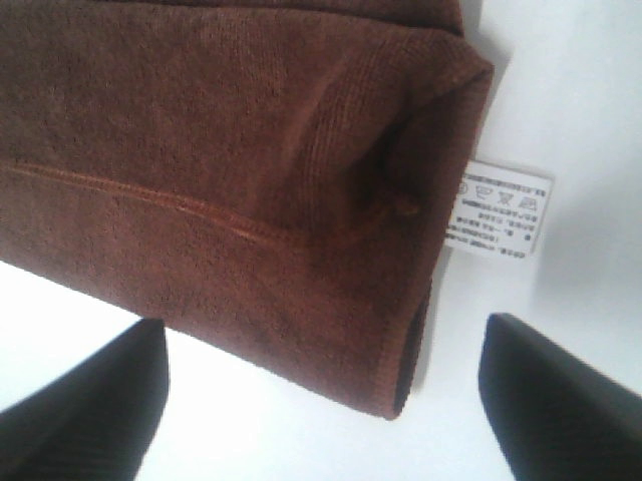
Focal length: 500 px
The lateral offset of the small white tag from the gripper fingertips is 0.05 m right.
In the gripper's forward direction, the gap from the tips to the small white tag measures 0.03 m.
